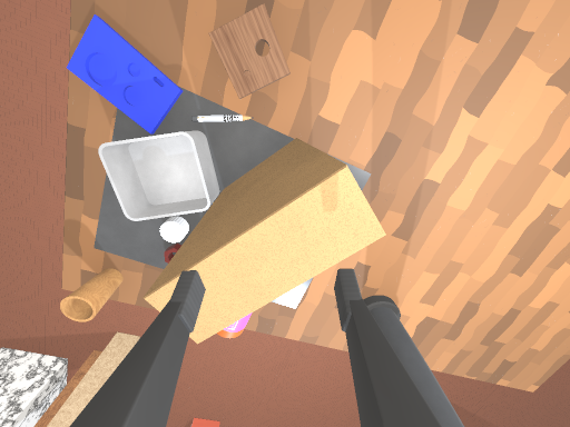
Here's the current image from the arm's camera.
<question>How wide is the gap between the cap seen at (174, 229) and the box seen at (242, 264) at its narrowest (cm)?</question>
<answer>8.5</answer>
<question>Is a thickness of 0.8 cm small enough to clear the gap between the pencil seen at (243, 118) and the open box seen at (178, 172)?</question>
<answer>yes</answer>
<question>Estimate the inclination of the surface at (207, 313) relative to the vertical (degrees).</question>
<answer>90</answer>
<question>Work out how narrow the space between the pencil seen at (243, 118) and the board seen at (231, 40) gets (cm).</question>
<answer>2.0</answer>
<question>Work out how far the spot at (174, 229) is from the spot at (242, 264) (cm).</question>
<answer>27.7</answer>
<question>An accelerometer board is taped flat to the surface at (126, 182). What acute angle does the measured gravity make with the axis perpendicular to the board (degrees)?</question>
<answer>90</answer>
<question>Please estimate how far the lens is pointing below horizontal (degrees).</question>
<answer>69</answer>
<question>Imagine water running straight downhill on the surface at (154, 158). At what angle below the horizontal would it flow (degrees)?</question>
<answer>0</answer>
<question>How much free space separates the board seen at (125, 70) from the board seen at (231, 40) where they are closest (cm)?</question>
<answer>6.5</answer>
